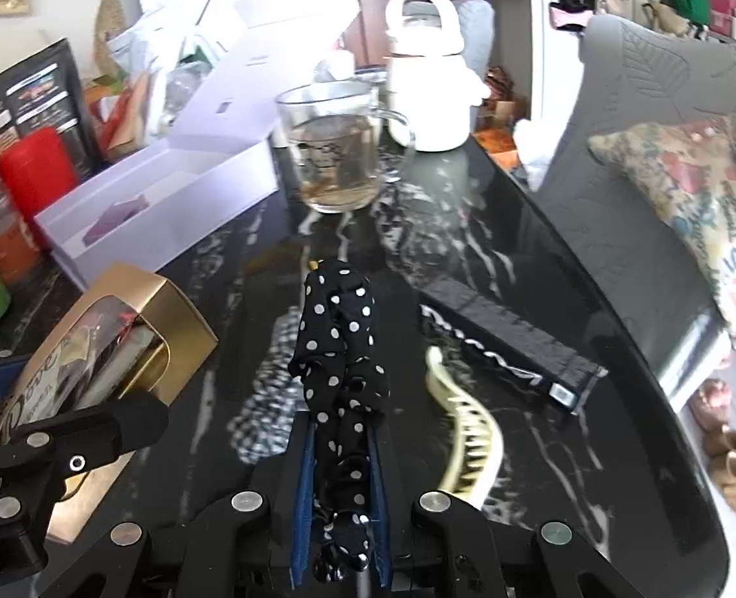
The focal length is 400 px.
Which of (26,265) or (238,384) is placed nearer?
(238,384)

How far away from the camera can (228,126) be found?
1.361 ft

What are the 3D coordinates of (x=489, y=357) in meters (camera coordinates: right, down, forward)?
(0.070, 0.033, 0.219)

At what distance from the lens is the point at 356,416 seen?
0.110m

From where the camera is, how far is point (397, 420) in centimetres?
19.8

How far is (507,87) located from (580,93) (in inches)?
81.13

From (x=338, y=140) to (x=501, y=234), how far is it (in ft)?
0.503

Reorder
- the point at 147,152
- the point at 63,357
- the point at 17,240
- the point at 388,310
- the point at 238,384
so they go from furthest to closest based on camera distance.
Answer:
the point at 147,152 > the point at 17,240 > the point at 388,310 > the point at 238,384 > the point at 63,357

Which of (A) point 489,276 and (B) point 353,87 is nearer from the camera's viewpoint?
(A) point 489,276

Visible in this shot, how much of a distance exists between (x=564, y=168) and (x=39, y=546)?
25.38 inches

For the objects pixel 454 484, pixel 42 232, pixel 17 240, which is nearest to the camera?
pixel 454 484

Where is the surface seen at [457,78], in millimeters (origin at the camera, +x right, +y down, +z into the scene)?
(103, -247, 391)

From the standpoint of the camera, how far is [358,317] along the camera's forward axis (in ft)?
0.413

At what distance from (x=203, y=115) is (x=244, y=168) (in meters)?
0.165

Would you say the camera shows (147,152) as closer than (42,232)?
No

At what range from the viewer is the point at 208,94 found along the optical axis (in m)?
0.470

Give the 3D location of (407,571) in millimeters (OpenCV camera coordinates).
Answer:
(9, 53, 64)

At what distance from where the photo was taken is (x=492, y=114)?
84.27 inches

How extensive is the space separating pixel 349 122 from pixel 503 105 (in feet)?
7.184

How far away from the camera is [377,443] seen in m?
0.100

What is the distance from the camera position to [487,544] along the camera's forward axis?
64 mm

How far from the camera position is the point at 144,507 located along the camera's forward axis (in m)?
0.164

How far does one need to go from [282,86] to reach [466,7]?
14.88 inches
